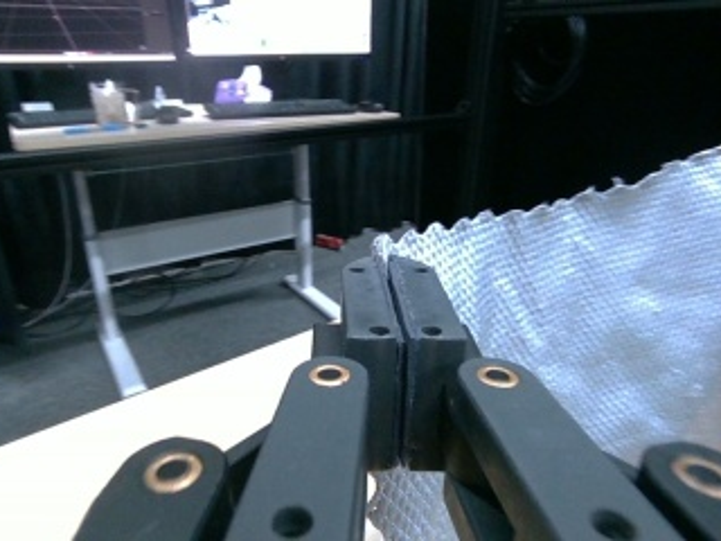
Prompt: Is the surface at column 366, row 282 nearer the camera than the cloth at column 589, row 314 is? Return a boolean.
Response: true

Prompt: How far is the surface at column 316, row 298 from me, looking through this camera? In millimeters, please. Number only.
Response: 1815

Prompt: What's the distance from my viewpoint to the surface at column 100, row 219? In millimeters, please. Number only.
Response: 1624

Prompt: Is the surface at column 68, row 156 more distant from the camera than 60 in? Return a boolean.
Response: false

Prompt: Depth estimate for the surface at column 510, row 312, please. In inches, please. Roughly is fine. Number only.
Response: 7

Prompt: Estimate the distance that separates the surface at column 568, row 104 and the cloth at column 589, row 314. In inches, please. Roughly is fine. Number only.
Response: 53

